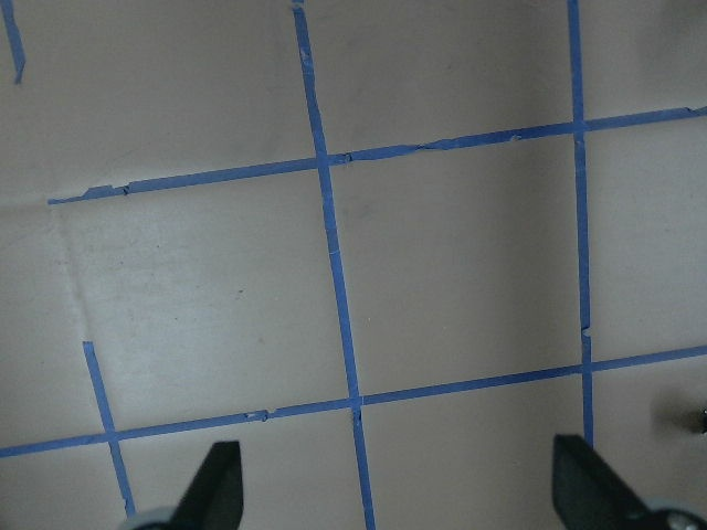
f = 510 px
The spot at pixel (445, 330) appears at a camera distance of fifty-one centimetres.
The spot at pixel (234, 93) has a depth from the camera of forty-five centimetres.
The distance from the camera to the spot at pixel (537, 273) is fifty centimetres.
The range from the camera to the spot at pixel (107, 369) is fifty centimetres.
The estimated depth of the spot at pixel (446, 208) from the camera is forty-eight centimetres.
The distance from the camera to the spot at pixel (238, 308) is forty-nine centimetres.
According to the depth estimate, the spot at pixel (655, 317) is fifty-two centimetres from the camera.
